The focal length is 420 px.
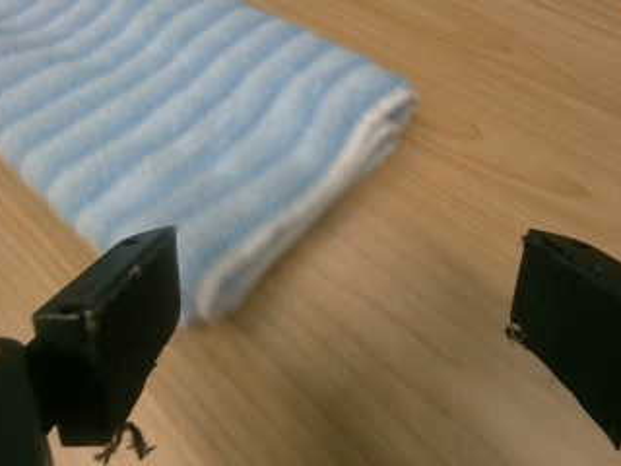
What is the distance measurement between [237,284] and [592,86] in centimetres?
20.0

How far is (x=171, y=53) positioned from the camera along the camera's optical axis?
0.19 m

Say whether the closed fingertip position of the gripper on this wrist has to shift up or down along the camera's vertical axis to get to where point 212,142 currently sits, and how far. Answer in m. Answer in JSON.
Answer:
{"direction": "up", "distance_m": 0.043}

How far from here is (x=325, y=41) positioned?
0.628ft

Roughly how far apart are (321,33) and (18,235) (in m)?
0.18

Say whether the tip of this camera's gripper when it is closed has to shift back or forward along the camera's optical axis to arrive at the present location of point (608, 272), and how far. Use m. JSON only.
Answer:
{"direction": "back", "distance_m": 0.038}

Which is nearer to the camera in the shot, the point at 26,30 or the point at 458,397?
the point at 458,397

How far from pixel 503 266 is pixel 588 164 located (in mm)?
70

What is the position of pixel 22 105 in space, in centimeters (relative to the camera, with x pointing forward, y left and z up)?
(17.3, 12.0, 5.3)

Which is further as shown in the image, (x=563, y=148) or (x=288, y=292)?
(x=563, y=148)

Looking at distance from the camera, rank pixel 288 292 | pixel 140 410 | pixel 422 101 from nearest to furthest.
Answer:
pixel 140 410 → pixel 288 292 → pixel 422 101

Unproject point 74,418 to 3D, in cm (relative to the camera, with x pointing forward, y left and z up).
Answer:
(6.6, 3.7, -2.9)

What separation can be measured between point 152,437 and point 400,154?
0.478 feet

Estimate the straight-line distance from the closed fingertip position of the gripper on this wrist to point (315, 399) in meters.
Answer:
0.05

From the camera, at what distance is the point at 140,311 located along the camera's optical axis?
0.255 ft

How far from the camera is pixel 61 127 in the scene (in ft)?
0.55

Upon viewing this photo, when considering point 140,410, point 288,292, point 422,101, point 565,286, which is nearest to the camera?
point 565,286

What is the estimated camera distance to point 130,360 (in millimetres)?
74

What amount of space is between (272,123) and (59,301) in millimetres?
125

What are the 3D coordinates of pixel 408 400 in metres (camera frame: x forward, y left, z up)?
(0.137, -0.032, -0.055)

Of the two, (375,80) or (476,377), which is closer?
(476,377)

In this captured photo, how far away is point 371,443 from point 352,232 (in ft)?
0.25

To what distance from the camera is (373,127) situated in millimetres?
171

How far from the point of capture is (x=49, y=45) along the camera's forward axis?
0.20 meters

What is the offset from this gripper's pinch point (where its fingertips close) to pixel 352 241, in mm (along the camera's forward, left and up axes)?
(54, -9, 3)

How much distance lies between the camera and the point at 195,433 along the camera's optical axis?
0.13 metres

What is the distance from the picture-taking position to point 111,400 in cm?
6.7
